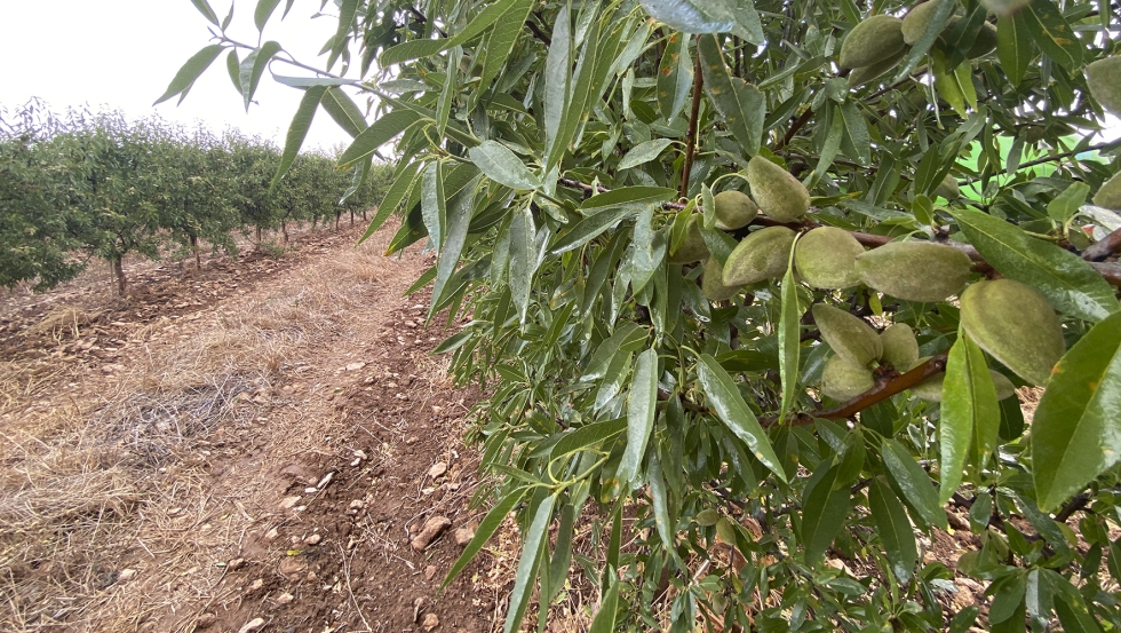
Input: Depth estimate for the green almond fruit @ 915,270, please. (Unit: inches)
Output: 7.2 in
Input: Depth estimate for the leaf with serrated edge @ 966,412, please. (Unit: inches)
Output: 6.3 in
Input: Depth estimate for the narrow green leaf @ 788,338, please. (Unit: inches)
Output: 7.5 in
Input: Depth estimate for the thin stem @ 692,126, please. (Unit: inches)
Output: 10.0 in
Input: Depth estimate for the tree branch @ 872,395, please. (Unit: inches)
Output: 9.4 in
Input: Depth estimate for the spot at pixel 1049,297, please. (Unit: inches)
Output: 6.4 in
